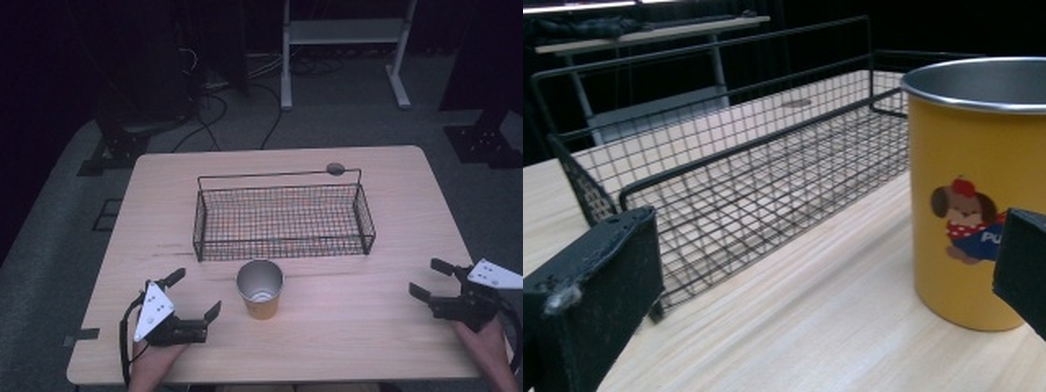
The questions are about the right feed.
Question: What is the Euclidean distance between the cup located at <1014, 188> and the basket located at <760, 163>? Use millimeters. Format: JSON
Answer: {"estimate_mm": 263}

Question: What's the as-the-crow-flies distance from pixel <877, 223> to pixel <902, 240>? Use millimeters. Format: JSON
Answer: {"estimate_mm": 26}

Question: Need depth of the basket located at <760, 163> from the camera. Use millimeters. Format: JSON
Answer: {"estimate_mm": 360}

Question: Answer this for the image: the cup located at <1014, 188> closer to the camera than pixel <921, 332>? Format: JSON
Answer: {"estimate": true}

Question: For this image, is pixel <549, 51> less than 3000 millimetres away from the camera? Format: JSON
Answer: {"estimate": true}

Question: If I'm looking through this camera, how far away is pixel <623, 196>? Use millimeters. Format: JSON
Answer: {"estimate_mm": 158}

